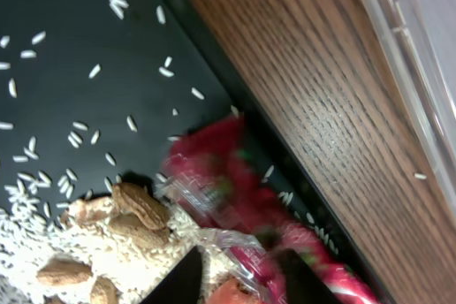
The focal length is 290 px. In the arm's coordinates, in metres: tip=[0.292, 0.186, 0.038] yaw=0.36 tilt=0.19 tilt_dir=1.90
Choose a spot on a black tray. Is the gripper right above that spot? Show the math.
Black tray: at (91, 38)
Going straight down, the gripper lands at: (242, 244)
Gap right in the picture ≈ -0.063 m
Gap up in the picture ≈ 0.075 m
Picture right, in the arm's axes = (cos(yaw), sin(yaw)) = (cos(0.36), sin(0.36)) = (0.936, 0.352)
Picture up, in the arm's axes = (-sin(yaw), cos(yaw)) = (-0.352, 0.936)
Move = gap right · picture right + gap up · picture up = -0.063 · (0.936, 0.352) + 0.075 · (-0.352, 0.936) = (-0.085, 0.048) m
Target = tip + move = (0.292, 0.186) + (-0.085, 0.048) = (0.207, 0.234) m
Distance to move = √((-0.085)² + 0.048²) = 0.098 m
Lined up (within 0.02 m)? 0.098 ≥ 0.02, so no
